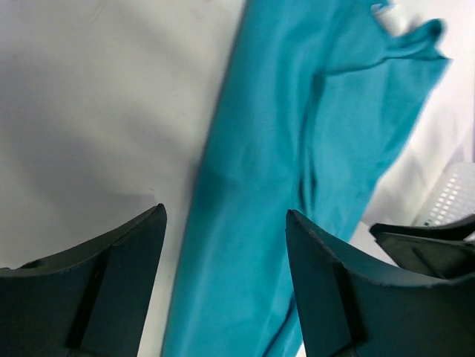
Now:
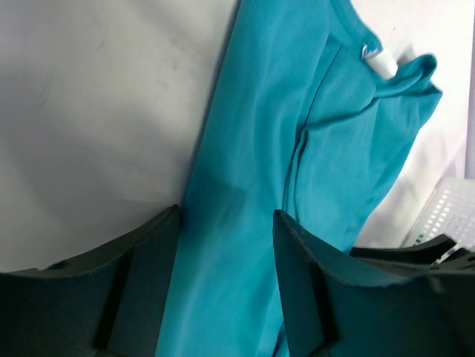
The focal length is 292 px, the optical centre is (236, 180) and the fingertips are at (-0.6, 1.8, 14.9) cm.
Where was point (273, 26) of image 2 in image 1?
out of view
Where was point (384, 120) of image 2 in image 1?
[394, 80]
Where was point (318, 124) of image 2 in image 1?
[333, 72]
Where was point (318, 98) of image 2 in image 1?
[332, 48]
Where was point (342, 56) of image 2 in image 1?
[354, 9]
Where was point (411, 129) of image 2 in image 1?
[420, 91]
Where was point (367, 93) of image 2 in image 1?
[377, 48]
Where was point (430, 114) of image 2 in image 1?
[439, 78]
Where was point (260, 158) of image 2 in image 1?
[279, 99]
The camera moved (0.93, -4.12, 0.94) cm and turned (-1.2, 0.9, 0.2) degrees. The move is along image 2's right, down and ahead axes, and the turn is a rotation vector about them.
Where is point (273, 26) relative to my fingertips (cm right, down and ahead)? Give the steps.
Same point in image 1: out of view, so can't triangulate
Estimated depth ≈ 14.0 cm
Right of the camera = (x − centre x) × depth ÷ focal length = (273 − 236) × 14.0 ÷ 292 = 1.8 cm
Down from the camera = (y − centre y) × depth ÷ focal length = (26 − 180) × 14.0 ÷ 292 = -7.4 cm
Offset = (right, down, depth) − fingertips = (1.8, -7.4, 14.0) − (-0.6, 1.8, 14.9) = (2.4, -9.2, -0.9) cm
Between the fingers? no
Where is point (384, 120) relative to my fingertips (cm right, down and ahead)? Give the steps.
Same point in image 1: (394, 80)
Lens distortion: small
Without the rotation = (394, 80) rotated by (1.2, -0.9, -0.2) degrees = (389, 73)
Parallax in y = 73 − 120 = -47 px
Pixels from centre = 73 − 180 = -107 px
Depth = (focal length × move down − pixels from centre × move ahead) ÷ parallax = (292 × (-4.12) − (-107) × 0.94) ÷ (-47) = (-1203.04 − (-100.58)) ÷ (-47) = -1102.46 ÷ (-47) = 23.5 cm
Right of the camera = (x − centre x) × depth ÷ focal length = (384 − 236) × 23.5 ÷ 292 = 11.9 cm
Down from the camera = (y − centre y) × depth ÷ focal length = (120 − 180) × 23.5 ÷ 292 = -4.8 cm
Offset = (right, down, depth) − fingertips = (11.9, -4.8, 23.5) − (-0.6, 1.8, 14.9) = (12.5, -6.6, 8.6) cm
Between the fingers? no
